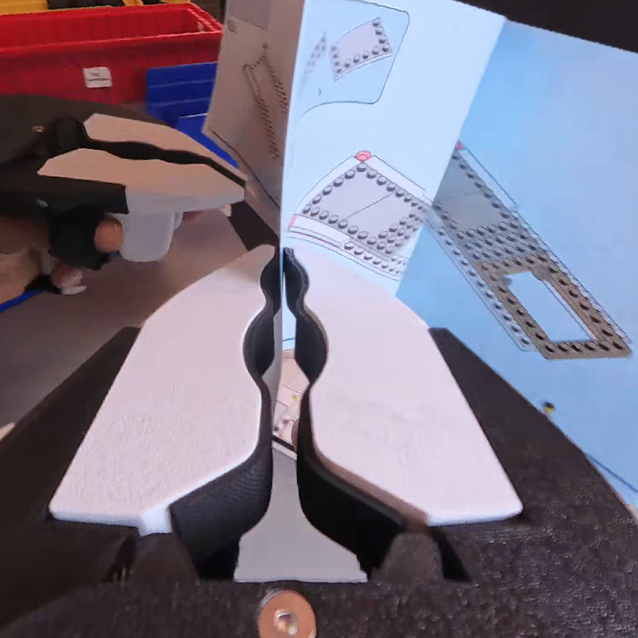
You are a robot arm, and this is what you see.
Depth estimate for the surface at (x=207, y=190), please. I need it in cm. 22.7 cm, roughly.
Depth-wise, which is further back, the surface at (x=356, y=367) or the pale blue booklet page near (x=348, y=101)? Probably the pale blue booklet page near (x=348, y=101).
